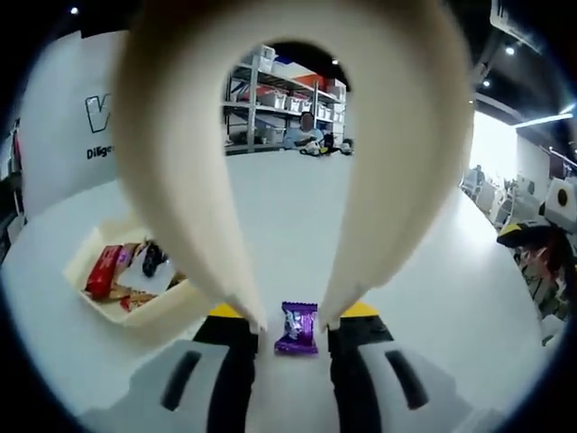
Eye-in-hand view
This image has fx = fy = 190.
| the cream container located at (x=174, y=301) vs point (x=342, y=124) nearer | cream container located at (x=174, y=301) |
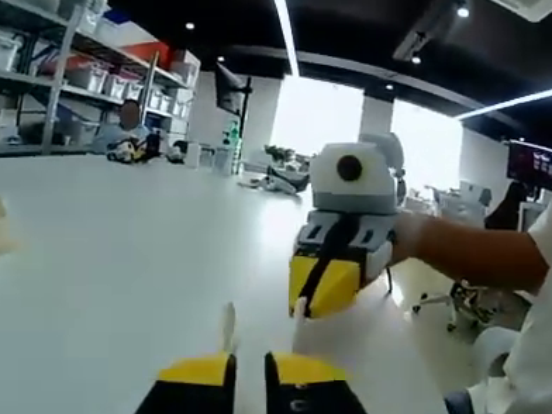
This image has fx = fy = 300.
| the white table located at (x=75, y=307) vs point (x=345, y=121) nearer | white table located at (x=75, y=307) |
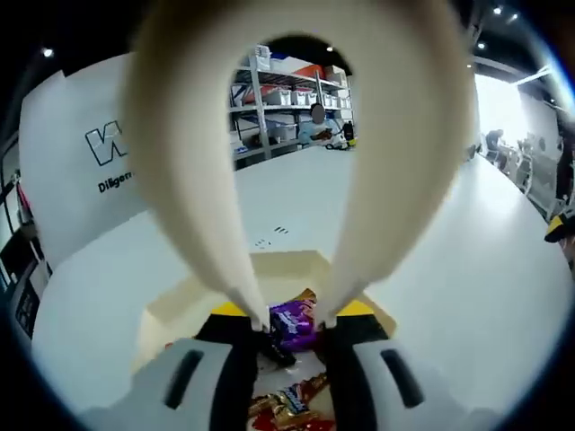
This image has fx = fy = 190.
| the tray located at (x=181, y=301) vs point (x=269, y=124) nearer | tray located at (x=181, y=301) |
